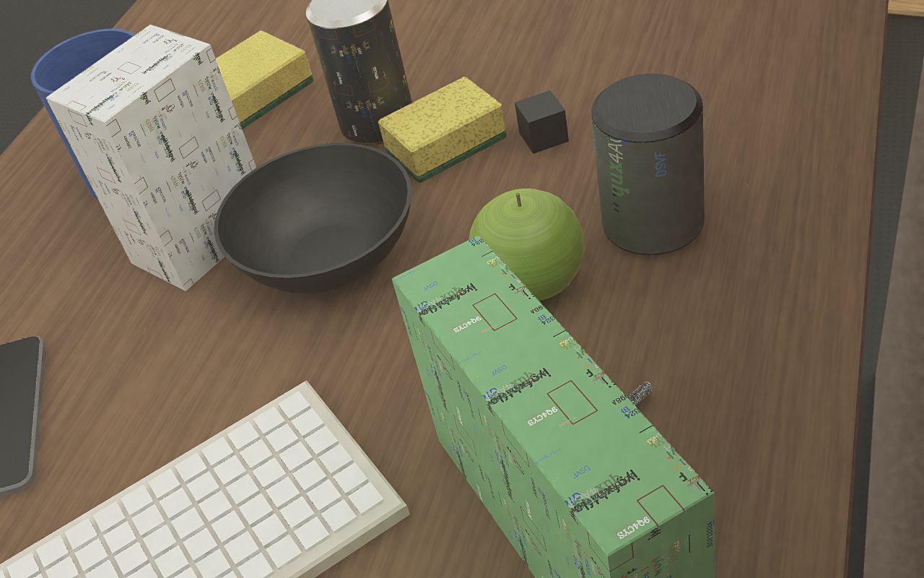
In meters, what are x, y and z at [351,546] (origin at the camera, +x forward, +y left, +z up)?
(0.654, 0.065, -0.152)

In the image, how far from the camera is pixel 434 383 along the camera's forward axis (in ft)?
2.075

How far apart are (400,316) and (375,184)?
125 mm

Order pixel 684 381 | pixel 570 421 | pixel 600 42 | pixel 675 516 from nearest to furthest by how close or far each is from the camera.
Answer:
pixel 675 516 < pixel 570 421 < pixel 684 381 < pixel 600 42

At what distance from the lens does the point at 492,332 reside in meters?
0.563

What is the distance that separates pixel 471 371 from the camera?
0.547 m

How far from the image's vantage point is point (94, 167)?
2.618 ft

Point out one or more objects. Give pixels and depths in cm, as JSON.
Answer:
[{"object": "bowl", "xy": [315, 217], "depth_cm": 87.6}]

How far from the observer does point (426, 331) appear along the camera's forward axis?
587 millimetres

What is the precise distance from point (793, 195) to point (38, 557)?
0.571m

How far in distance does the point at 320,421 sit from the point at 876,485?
1034 mm

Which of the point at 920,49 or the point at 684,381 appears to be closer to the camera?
the point at 684,381

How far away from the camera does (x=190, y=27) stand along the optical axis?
1.136 metres

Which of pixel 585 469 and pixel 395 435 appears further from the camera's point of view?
pixel 395 435

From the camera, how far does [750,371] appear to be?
27.83 inches

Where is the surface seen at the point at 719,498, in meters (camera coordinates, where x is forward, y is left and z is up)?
(0.645, -0.150, -0.122)

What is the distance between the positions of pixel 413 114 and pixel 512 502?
413 mm

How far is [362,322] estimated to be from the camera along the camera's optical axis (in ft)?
2.607
